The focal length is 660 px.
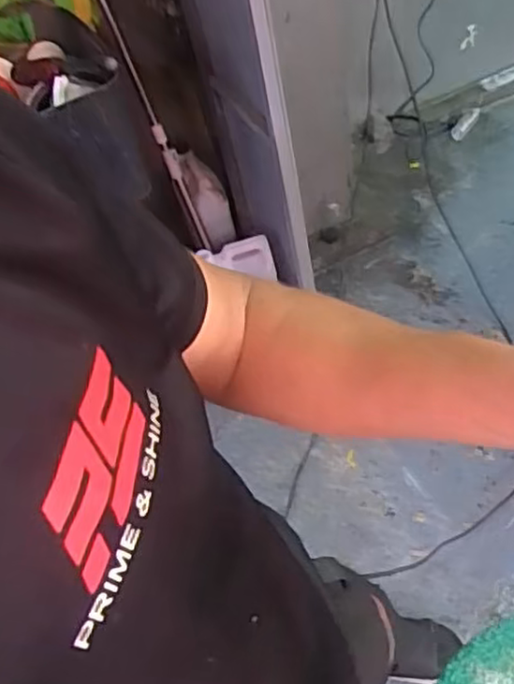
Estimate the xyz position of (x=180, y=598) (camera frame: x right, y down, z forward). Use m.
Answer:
(-0.026, 0.094, 0.246)

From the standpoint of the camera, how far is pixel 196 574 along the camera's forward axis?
0.254m

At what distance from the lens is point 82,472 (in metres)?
0.219

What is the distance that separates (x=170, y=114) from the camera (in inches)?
66.20

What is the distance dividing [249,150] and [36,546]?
129.6cm

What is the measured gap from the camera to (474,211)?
1860mm

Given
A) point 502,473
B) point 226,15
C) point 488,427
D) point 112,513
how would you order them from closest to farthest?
point 112,513
point 488,427
point 226,15
point 502,473

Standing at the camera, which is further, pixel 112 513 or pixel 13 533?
pixel 112 513

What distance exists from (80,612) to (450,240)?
1758 mm

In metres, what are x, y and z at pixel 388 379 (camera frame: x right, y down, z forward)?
(0.069, 0.020, 0.333)

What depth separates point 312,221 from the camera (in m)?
1.822

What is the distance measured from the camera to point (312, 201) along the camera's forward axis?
1.785 meters

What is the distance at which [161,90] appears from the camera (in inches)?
65.63

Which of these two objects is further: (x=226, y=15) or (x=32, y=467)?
(x=226, y=15)

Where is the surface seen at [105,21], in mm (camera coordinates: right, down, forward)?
(-273, -606, 1358)

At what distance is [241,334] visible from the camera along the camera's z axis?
0.384 meters

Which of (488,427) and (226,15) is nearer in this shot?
(488,427)

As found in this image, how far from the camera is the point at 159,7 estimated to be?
1.510 m

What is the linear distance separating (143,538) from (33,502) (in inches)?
1.67

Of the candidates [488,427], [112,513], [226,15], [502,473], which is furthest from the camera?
[502,473]

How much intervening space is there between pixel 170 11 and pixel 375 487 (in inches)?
44.05

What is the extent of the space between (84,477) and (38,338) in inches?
1.84

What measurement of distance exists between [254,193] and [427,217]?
2.093 feet
